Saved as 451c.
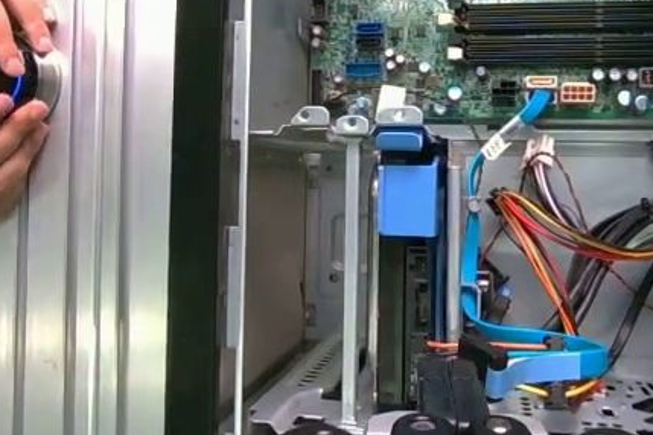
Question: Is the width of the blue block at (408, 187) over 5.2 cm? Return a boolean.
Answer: False

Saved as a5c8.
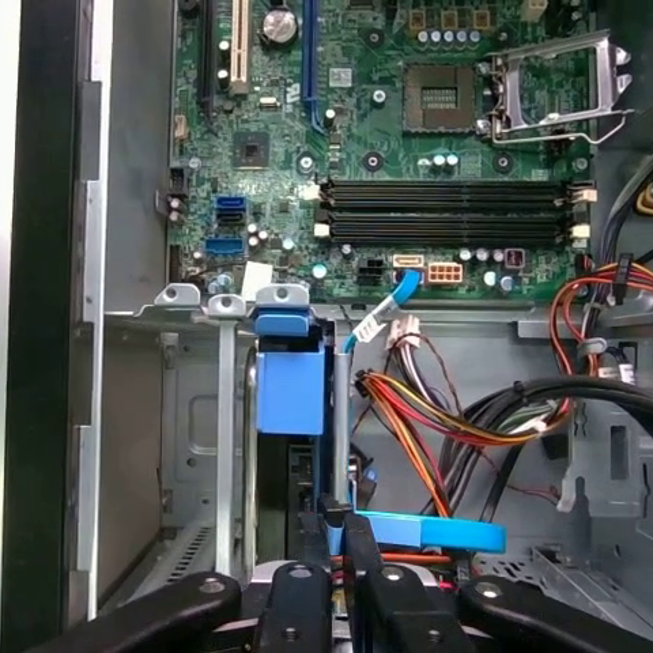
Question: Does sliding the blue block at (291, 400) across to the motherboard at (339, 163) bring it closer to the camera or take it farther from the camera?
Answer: Farther

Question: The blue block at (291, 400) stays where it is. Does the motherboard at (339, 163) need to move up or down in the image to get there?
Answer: Down

